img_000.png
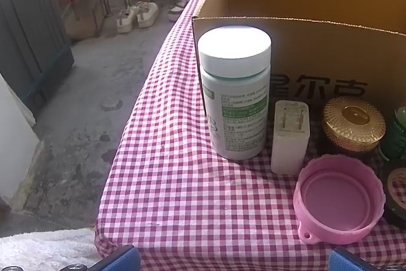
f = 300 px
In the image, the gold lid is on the right.
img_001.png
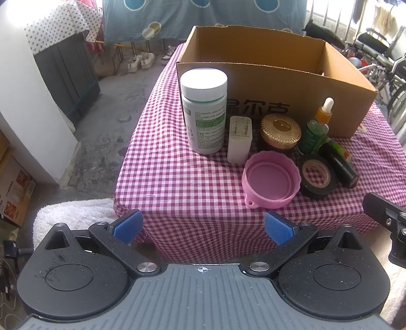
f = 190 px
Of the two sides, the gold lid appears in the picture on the right.
